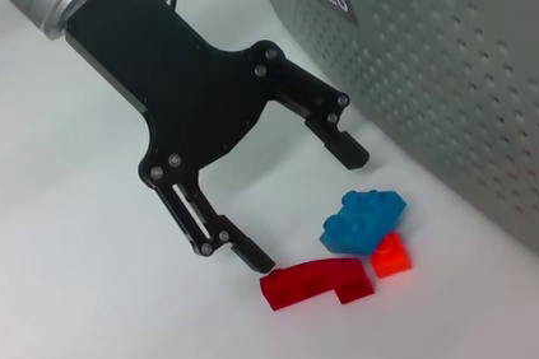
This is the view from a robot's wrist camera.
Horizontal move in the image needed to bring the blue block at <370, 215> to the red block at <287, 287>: left.
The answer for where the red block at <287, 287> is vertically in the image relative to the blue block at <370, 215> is down.
